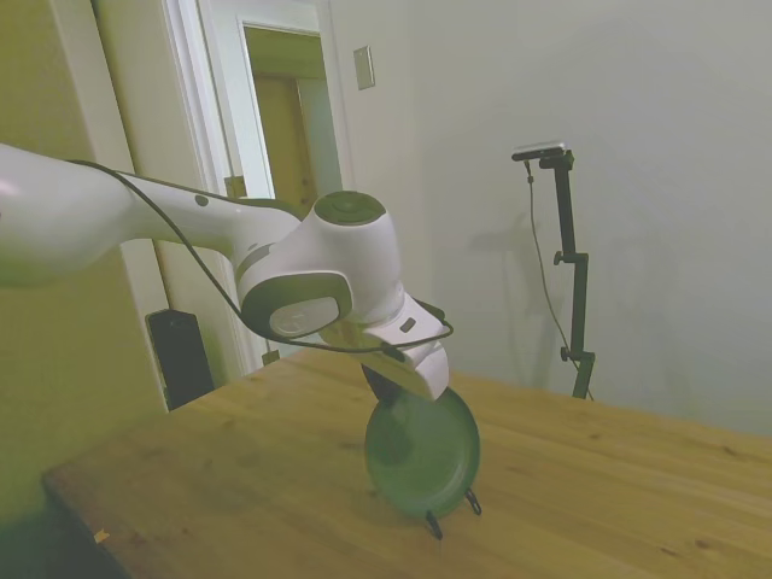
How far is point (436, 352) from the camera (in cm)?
55.7
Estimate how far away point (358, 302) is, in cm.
50.9
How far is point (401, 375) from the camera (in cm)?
59.2
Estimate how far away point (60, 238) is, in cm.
35.9
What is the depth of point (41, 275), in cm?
36.6
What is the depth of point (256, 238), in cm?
50.4
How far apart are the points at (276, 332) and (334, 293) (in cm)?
7.1
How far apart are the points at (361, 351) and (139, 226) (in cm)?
29.7
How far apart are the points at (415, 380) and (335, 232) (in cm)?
22.2
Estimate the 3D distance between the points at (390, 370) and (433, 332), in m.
0.09
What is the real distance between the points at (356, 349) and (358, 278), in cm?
17.0
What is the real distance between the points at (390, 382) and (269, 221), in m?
0.27
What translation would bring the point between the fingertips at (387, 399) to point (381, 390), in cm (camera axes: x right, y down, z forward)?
-0.9, -1.6, -0.6
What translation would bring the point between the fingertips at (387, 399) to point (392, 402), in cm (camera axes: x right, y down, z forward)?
0.7, -0.4, -3.2
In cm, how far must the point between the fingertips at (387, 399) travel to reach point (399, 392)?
3.8
